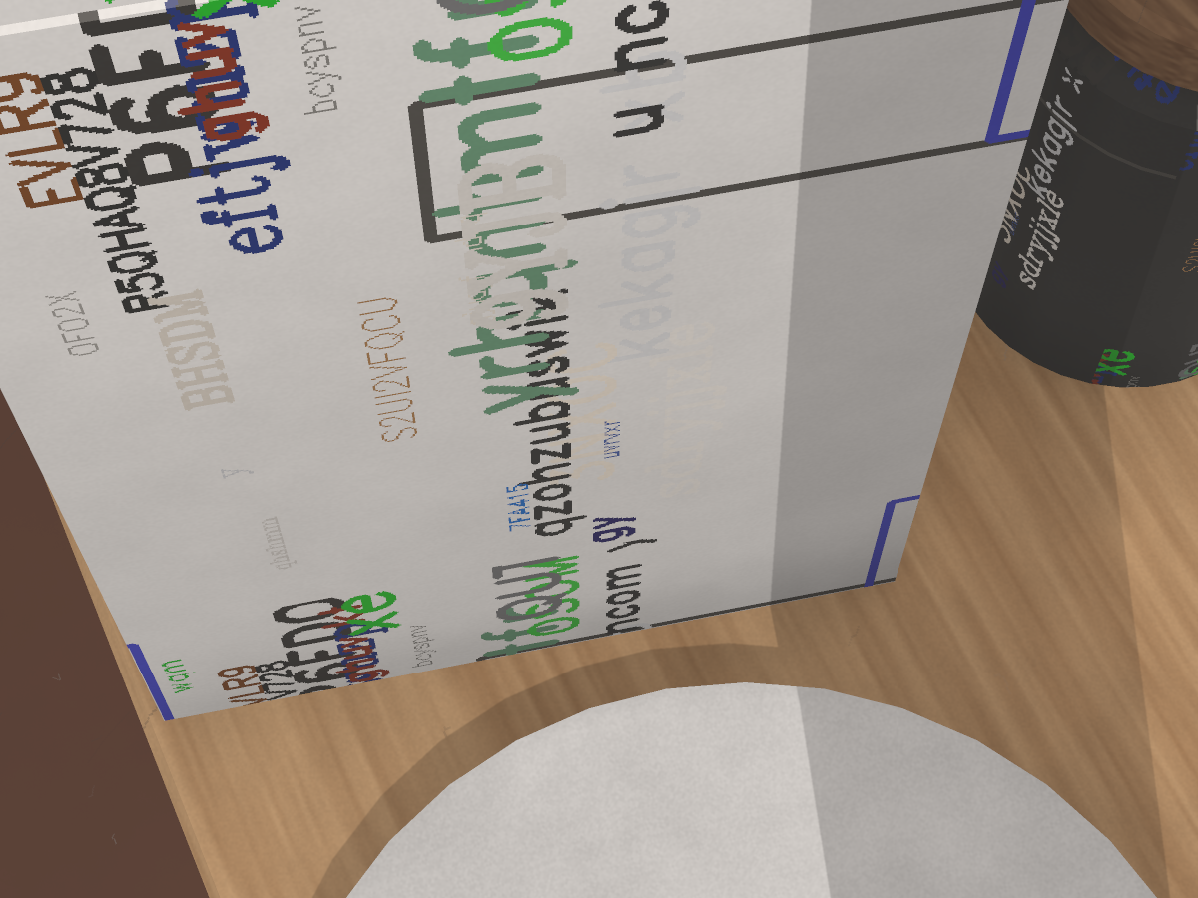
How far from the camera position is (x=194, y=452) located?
36.7 cm

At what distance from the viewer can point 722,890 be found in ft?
1.47

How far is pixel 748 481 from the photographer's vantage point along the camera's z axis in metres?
0.42

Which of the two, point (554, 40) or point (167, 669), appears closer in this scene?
point (554, 40)

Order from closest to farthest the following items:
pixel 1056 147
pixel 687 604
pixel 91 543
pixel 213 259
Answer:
pixel 213 259
pixel 91 543
pixel 1056 147
pixel 687 604

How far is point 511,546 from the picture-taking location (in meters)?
0.42

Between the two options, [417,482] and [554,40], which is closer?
[554,40]

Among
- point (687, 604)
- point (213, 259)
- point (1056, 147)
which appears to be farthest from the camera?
point (687, 604)

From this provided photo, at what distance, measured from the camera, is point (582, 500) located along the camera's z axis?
0.41m

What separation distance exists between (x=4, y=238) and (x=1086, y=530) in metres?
0.26

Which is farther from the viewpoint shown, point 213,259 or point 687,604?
point 687,604

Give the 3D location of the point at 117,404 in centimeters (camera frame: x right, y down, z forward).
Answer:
(-7.2, -0.7, 34.8)

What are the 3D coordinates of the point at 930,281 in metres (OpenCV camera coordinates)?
(0.052, -0.026, 0.366)

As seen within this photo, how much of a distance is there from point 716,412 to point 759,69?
98 mm

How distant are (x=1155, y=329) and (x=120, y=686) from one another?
2.498ft

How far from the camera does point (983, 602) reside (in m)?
0.48

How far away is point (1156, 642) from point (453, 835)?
0.15m

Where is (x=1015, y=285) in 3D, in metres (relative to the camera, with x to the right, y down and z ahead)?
(0.086, -0.034, 0.479)

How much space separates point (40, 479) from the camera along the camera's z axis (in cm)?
118.4

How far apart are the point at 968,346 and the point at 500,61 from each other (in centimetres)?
23.5

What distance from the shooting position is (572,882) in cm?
44.3

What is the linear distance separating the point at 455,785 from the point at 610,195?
15.5 centimetres

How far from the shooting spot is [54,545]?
1168 millimetres
